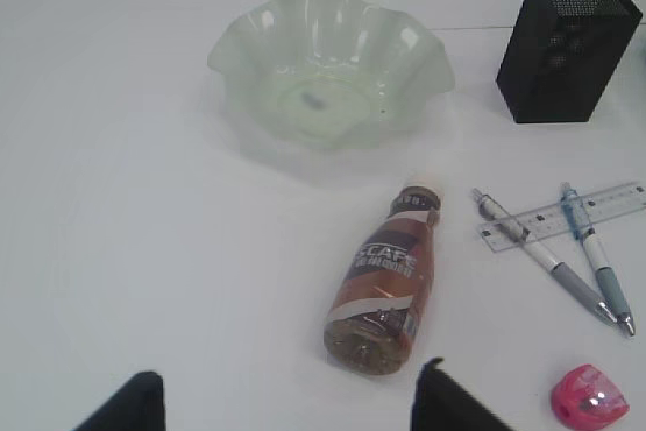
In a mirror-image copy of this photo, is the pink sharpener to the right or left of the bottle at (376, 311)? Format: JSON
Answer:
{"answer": "left"}
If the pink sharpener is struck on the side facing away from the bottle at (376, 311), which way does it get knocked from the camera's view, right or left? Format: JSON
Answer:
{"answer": "left"}
